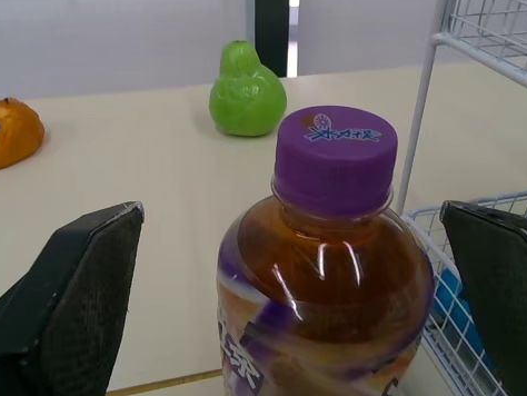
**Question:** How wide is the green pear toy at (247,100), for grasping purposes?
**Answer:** The width across the green pear toy at (247,100) works out to 6.8 centimetres.

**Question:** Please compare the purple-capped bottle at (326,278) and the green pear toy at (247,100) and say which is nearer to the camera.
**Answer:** Checking the purple-capped bottle at (326,278) against the green pear toy at (247,100), the one with less depth is the purple-capped bottle.

